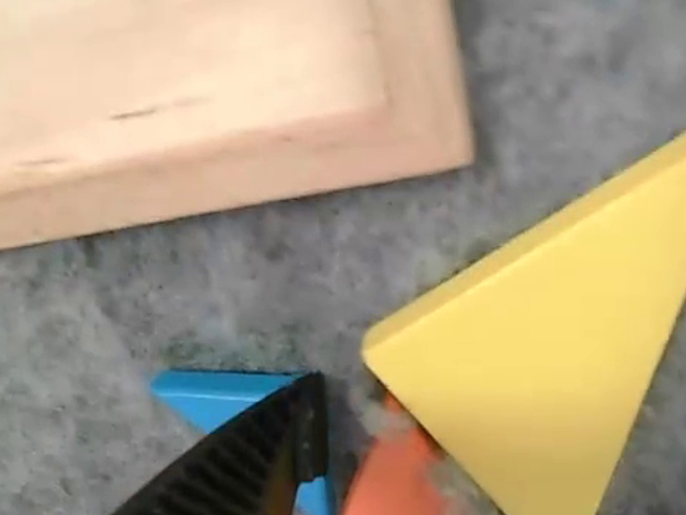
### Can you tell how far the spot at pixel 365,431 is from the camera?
About 0.134 meters.

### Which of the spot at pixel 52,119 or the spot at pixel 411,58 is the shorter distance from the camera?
The spot at pixel 411,58.

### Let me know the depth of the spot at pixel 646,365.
About 0.107 meters.

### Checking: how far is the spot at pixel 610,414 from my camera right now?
About 0.112 meters.

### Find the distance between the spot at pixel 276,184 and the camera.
About 0.105 meters.

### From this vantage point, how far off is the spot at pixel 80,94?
About 0.113 meters.

